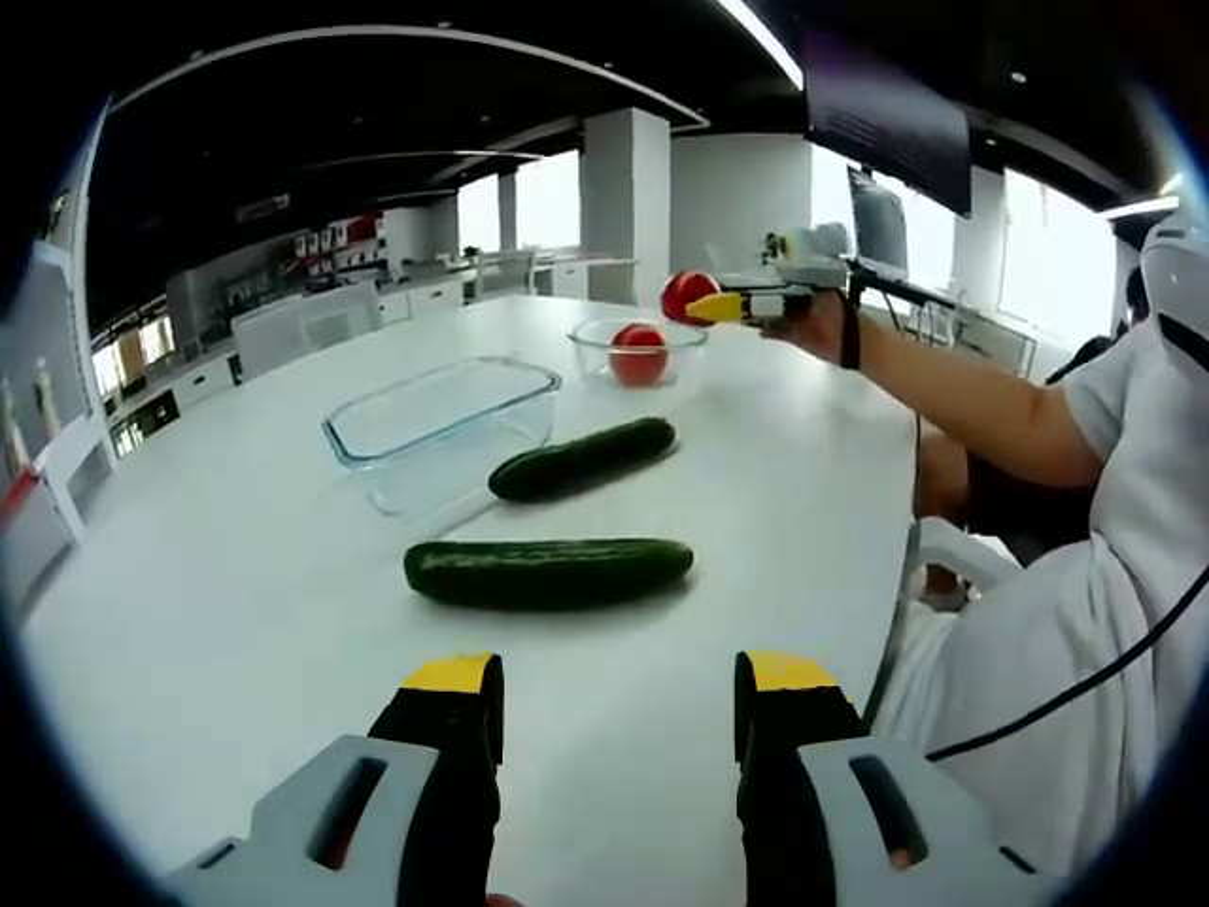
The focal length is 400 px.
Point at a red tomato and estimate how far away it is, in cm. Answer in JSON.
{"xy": [639, 369], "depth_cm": 44.2}
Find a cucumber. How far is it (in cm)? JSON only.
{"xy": [552, 471], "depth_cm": 28.1}
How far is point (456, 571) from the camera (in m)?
0.19
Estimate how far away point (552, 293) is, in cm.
282.4
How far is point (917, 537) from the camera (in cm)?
35.5
